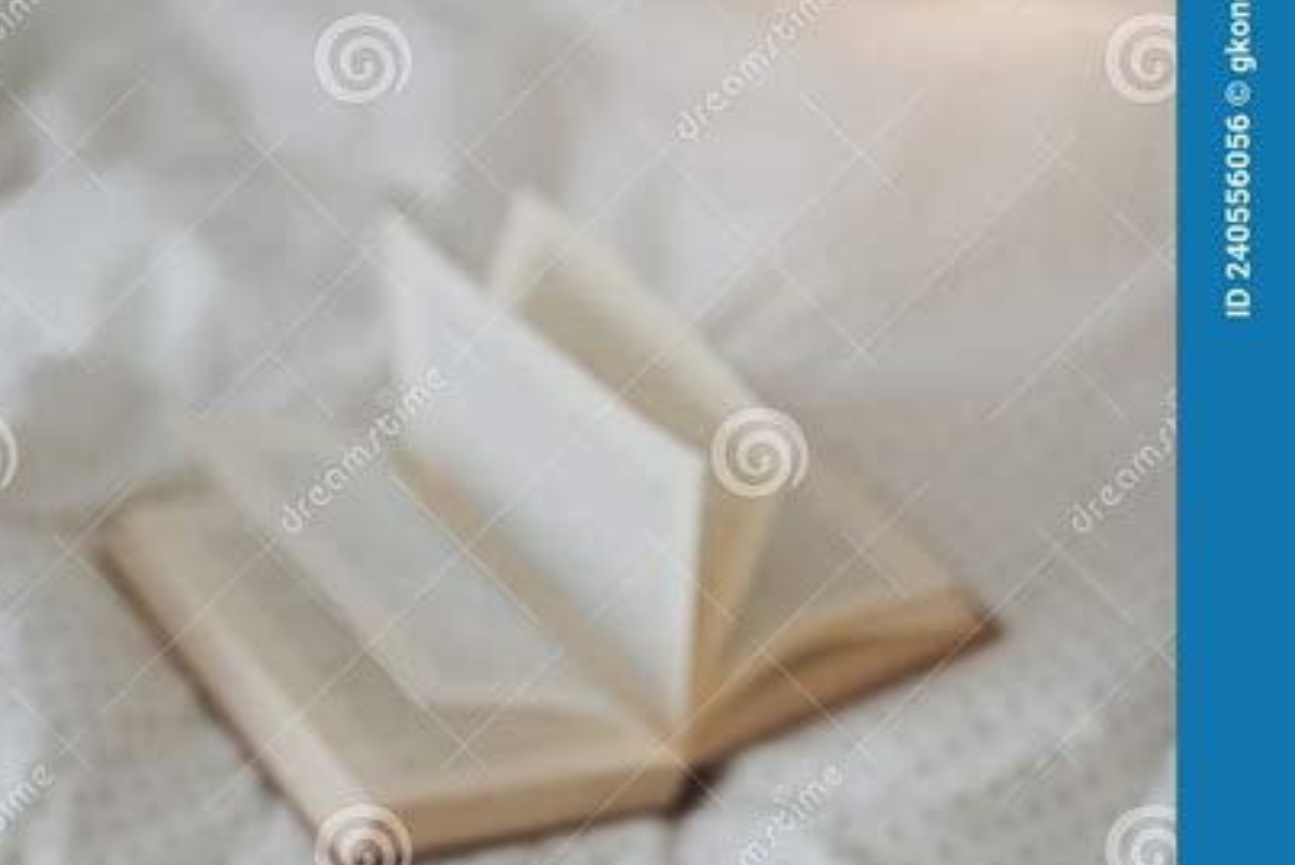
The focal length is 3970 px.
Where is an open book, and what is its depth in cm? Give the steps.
Position in the image: (525, 557)
Edges: (120, 577), (910, 545)
Apparent size = sqrt((910 - 120)**2 + (577 - 545)**2) = 791 px
True size ~ 27.6 cm
Distance from the camera = focal length * true size / apparent size = 3970 * 27.6 / 791 = 138.5 cm
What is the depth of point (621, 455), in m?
1.34
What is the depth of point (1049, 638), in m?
1.39
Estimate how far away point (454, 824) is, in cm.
133.1
